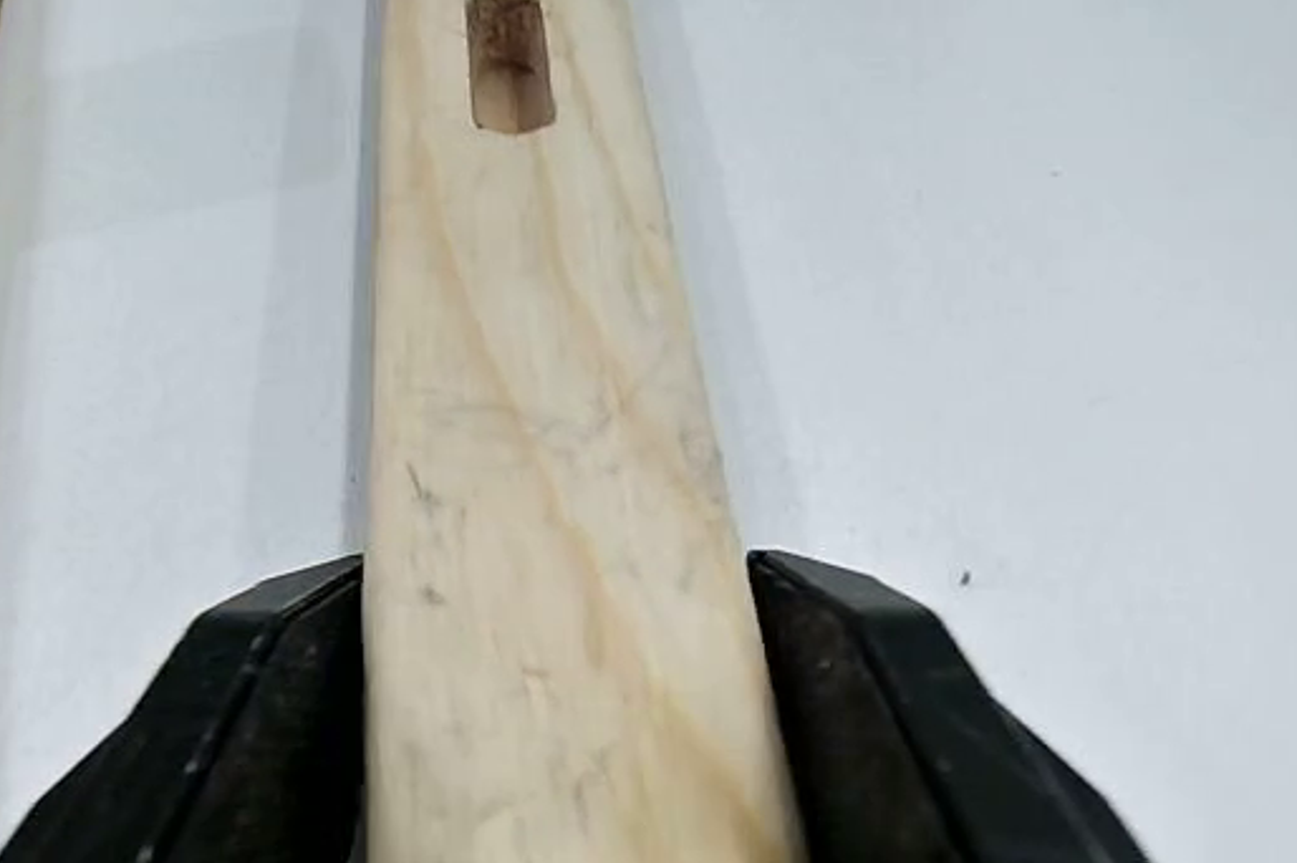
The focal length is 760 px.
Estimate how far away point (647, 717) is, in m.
0.074
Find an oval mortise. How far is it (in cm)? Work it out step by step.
Pixel: (513, 102)
Edge pixels: (470, 62), (545, 55)
Apparent size = √((545 − 470)² + (62 − 55)²) = 75 px
Actual size ≈ 1.1 cm
Depth = focal length × actual size ÷ apparent size = 760 × 1.1 ÷ 75 = 11.1 cm
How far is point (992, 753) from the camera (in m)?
0.058
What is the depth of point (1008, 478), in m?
0.110
